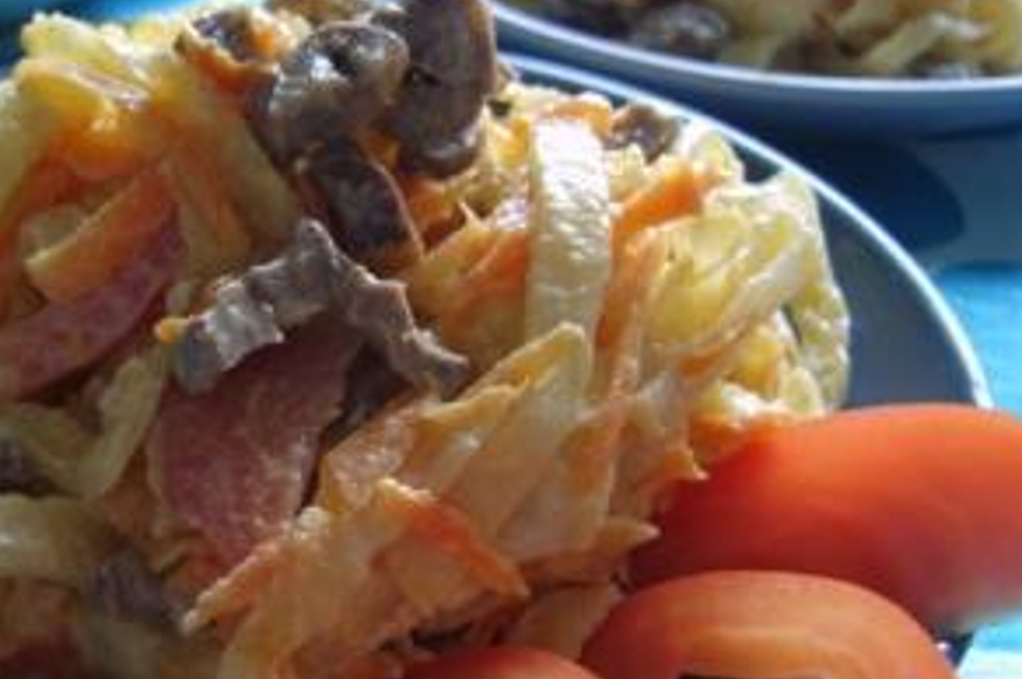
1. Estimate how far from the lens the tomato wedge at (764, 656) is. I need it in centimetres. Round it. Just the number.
39
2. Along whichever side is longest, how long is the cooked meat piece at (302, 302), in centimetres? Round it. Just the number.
4
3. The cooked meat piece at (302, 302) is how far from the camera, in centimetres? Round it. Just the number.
40
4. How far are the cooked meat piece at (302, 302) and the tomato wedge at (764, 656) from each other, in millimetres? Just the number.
83
